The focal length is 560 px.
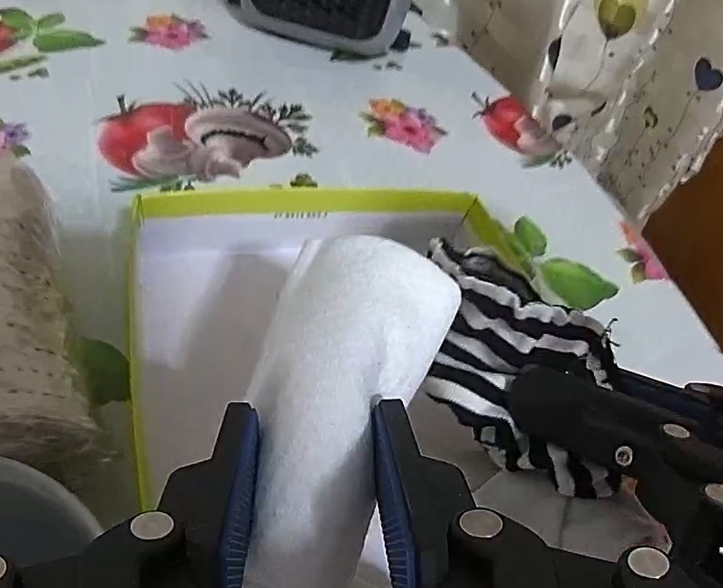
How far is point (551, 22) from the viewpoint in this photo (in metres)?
0.455

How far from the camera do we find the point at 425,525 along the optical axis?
8.1 centimetres

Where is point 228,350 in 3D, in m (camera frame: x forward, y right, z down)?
(0.199, -0.049, 0.021)

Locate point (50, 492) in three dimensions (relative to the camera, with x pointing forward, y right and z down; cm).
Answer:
(10.0, -6.6, 4.4)

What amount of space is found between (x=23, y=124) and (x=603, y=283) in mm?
328

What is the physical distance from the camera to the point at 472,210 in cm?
24.9

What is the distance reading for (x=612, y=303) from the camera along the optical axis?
283 mm

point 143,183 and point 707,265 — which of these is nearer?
point 143,183

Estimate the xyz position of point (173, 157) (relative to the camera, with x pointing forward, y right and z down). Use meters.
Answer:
(0.258, -0.093, -0.068)

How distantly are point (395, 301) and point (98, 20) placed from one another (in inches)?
13.27

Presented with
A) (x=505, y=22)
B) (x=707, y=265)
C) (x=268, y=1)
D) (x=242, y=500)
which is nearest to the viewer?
(x=242, y=500)

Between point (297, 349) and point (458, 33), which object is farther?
point (458, 33)

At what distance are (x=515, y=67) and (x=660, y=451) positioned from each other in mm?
495

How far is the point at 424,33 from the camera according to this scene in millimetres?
438

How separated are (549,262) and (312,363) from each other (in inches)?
8.06

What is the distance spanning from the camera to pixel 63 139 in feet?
0.809

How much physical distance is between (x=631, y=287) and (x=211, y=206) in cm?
23.3

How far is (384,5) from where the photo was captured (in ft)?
1.096

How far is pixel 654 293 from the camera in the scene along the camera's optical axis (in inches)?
11.60

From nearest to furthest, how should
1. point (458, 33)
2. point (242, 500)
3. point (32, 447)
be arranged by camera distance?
point (242, 500)
point (32, 447)
point (458, 33)

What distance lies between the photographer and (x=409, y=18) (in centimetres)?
45.1

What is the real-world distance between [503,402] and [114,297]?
149 millimetres

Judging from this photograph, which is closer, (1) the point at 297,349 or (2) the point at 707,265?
(1) the point at 297,349
